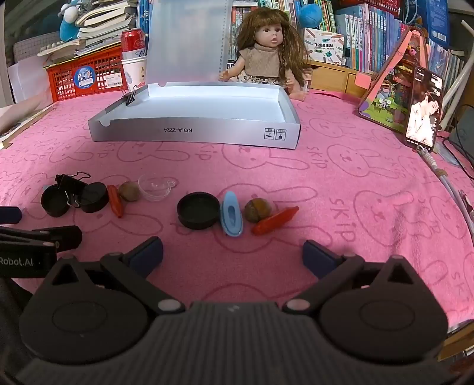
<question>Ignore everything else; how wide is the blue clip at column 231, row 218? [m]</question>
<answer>0.017 metres</answer>
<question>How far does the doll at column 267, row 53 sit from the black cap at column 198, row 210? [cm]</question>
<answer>45.4 centimetres</answer>
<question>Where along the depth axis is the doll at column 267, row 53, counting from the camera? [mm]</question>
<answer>453 millimetres</answer>
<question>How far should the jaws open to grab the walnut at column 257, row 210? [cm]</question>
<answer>2.3 centimetres</answer>
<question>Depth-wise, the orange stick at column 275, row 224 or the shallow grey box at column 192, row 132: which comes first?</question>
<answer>the orange stick</answer>
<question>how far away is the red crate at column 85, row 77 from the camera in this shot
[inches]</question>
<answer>21.2 inches</answer>
